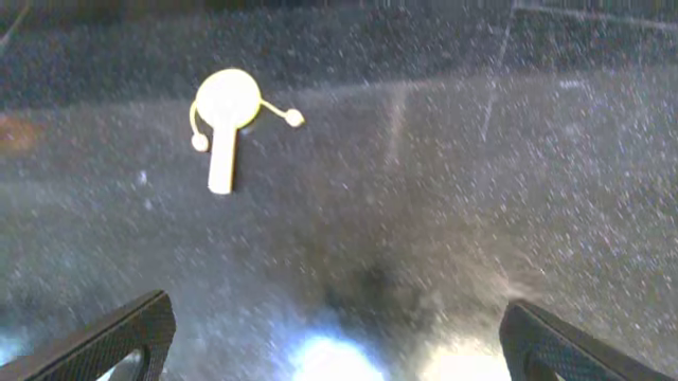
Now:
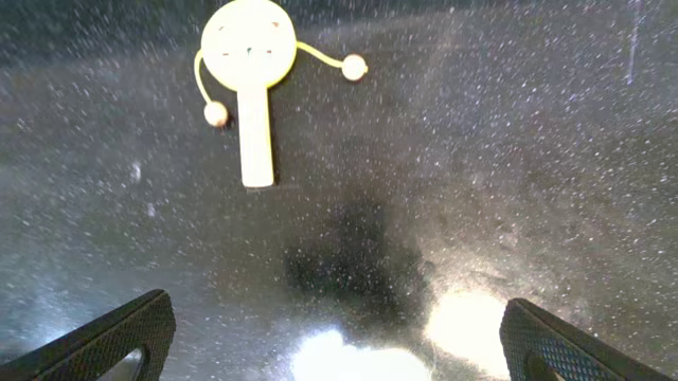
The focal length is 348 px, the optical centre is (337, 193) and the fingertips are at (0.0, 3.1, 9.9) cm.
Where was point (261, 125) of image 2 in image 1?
[228, 151]
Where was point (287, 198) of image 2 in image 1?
[239, 202]
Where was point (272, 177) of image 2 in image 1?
[230, 187]
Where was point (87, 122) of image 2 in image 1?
[116, 142]
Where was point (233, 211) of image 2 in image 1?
[202, 207]
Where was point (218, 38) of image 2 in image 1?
[208, 94]
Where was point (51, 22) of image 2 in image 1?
[105, 77]
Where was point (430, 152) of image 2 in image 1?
[340, 178]
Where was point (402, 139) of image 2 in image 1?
[322, 167]
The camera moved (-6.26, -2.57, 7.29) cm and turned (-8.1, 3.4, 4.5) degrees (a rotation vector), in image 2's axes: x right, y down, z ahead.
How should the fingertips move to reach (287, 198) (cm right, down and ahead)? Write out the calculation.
Match in image 1: (239, 202)
Lens distortion: small
Without the rotation = (239, 202) rotated by (8.1, -3.4, -4.5) degrees = (215, 161)
Parallax in x = 215 - 287 = -72 px
Pixels from centre = 215 - 337 = -122 px
Depth = (focal length * move right - pixels from centre * move ahead) / parallax = (348 * (-6.26) - (-122) * 7.29) / (-72) = (-2178.48 - (-889.38)) / (-72) = -1289.1 / (-72) = 17.9 cm
Right of the camera = (x - centre x) * depth / focal length = (287 - 337) * 17.9 / 348 = -2.6 cm
Down from the camera = (y - centre y) * depth / focal length = (198 - 193) * 17.9 / 348 = 0.3 cm
Offset = (right, down, depth) - fingertips = (-2.6, 0.3, 17.9) - (0.0, 3.1, 9.9) = (-2.6, -2.8, 8.0) cm
If I closed now, would that point be between the fingertips? no
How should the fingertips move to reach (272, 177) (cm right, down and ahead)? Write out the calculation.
Match in image 1: (230, 187)
Lens distortion: small
Without the rotation = (230, 187) rotated by (8.1, -3.4, -4.5) degrees = (204, 146)
Parallax in x = 204 - 272 = -68 px
Pixels from centre = 204 - 337 = -133 px
Depth = (focal length * move right - pixels from centre * move ahead) / parallax = (348 * (-6.26) - (-133) * 7.29) / (-68) = (-2178.48 - (-969.57)) / (-68) = -1208.91 / (-68) = 17.8 cm
Right of the camera = (x - centre x) * depth / focal length = (272 - 337) * 17.8 / 348 = -3.3 cm
Down from the camera = (y - centre y) * depth / focal length = (177 - 193) * 17.8 / 348 = -0.8 cm
Offset = (right, down, depth) - fingertips = (-3.3, -0.8, 17.8) - (0.0, 3.1, 9.9) = (-3.3, -3.9, 7.9) cm
If I closed now, would that point be between the fingertips? no
